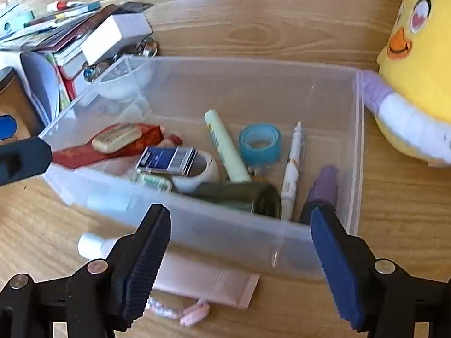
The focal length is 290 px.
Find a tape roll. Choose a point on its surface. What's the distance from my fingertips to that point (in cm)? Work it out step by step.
Where the fingertips would meet: pixel (241, 219), depth ≈ 12.9 cm
Tape roll: pixel (260, 142), depth ≈ 26.4 cm
Forward = object depth - fingertip depth = 26.4 - 12.9 = 13.5 cm
Right of the fingertips ≈ 1.9 cm
Down from the fingertips ≈ -3.6 cm
Straight-line distance = √(forward² + right² + down²) = √(13.5² + 1.9² + (-3.6)²) = 14.1 cm
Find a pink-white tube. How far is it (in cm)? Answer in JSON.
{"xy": [198, 280], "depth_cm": 17.1}
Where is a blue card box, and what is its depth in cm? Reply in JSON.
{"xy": [168, 160], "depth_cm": 22.7}
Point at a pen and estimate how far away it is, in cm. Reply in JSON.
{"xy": [293, 165], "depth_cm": 23.7}
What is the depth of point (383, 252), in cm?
17.9
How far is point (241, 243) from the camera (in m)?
0.163
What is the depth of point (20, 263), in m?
0.199
